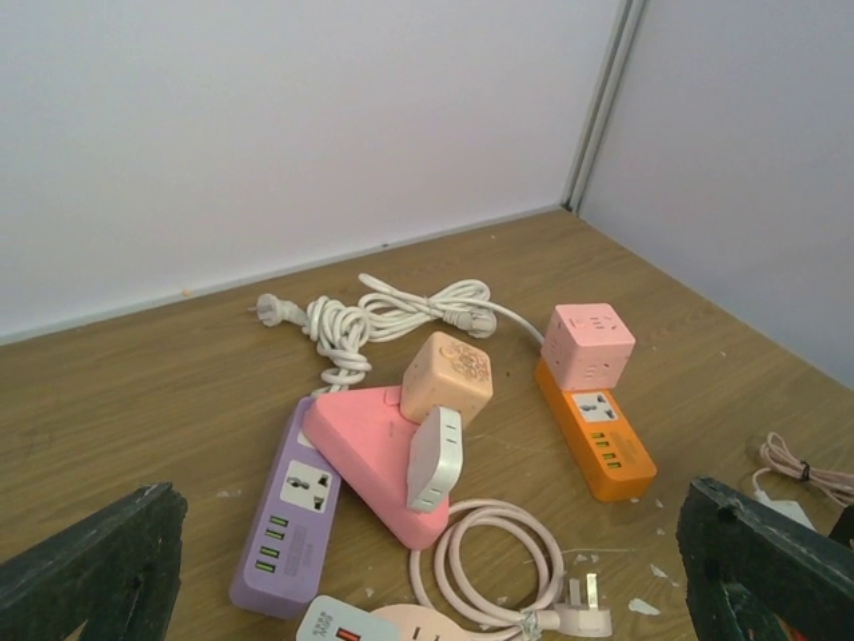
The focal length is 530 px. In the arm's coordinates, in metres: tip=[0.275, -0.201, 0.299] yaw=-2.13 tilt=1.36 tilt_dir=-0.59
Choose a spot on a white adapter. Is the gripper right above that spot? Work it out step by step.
White adapter: at (437, 441)
Spot straight below the gripper: below the picture
Error right in the picture ~ 0.031 m
Error up in the picture ~ 0.175 m
Picture right, in the arm's axes = (cos(yaw), sin(yaw)) = (cos(-2.13), sin(-2.13)) = (-0.531, -0.848)
Picture up, in the arm's axes = (-sin(yaw), cos(yaw)) = (0.848, -0.531)
Move = error right * picture right + error up * picture up = 0.031 * (-0.531, -0.848) + 0.175 * (0.848, -0.531) = (0.132, -0.119) m
Target = tip + move = (0.275, -0.201) + (0.132, -0.119) = (0.407, -0.320) m
Distance to move = sqrt(0.132**2 + (-0.119)**2) = 0.178 m
Lined up (within 0.02 m)? 0.178 >= 0.02, so no
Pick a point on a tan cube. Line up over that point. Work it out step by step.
Tan cube: at (449, 374)
Spot straight below the gripper: below the picture
Error right in the picture ~ 0.041 m
Error up in the picture ~ 0.239 m
Picture right, in the arm's axes = (cos(yaw), sin(yaw)) = (cos(-2.13), sin(-2.13)) = (-0.531, -0.848)
Picture up, in the arm's axes = (-sin(yaw), cos(yaw)) = (0.848, -0.531)
Move = error right * picture right + error up * picture up = 0.041 * (-0.531, -0.848) + 0.239 * (0.848, -0.531) = (0.181, -0.162) m
Target = tip + move = (0.275, -0.201) + (0.181, -0.162) = (0.456, -0.363) m
Distance to move = sqrt(0.181**2 + (-0.162)**2) = 0.243 m
Lined up before the move (within 0.02 m)? 0.243 >= 0.02, so no
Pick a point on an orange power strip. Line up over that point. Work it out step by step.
Orange power strip: at (618, 468)
Spot straight below the gripper: below the picture
Error right in the picture ~ 0.192 m
Error up in the picture ~ 0.215 m
Picture right, in the arm's axes = (cos(yaw), sin(yaw)) = (cos(-2.13), sin(-2.13)) = (-0.531, -0.848)
Picture up, in the arm's axes = (-sin(yaw), cos(yaw)) = (0.848, -0.531)
Move = error right * picture right + error up * picture up = 0.192 * (-0.531, -0.848) + 0.215 * (0.848, -0.531) = (0.080, -0.277) m
Target = tip + move = (0.275, -0.201) + (0.080, -0.277) = (0.355, -0.478) m
Distance to move = sqrt(0.080**2 + (-0.277)**2) = 0.288 m
Lined up before the move (within 0.02 m)? 0.288 >= 0.02, so no
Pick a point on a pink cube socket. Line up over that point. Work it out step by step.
Pink cube socket: at (589, 346)
Spot straight below the gripper: below the picture
Error right in the picture ~ 0.169 m
Error up in the picture ~ 0.297 m
Picture right, in the arm's axes = (cos(yaw), sin(yaw)) = (cos(-2.13), sin(-2.13)) = (-0.531, -0.848)
Picture up, in the arm's axes = (-sin(yaw), cos(yaw)) = (0.848, -0.531)
Move = error right * picture right + error up * picture up = 0.169 * (-0.531, -0.848) + 0.297 * (0.848, -0.531) = (0.162, -0.301) m
Target = tip + move = (0.275, -0.201) + (0.162, -0.301) = (0.437, -0.502) m
Distance to move = sqrt(0.162**2 + (-0.301)**2) = 0.342 m
Lined up before the move (within 0.02 m)? 0.342 >= 0.02, so no
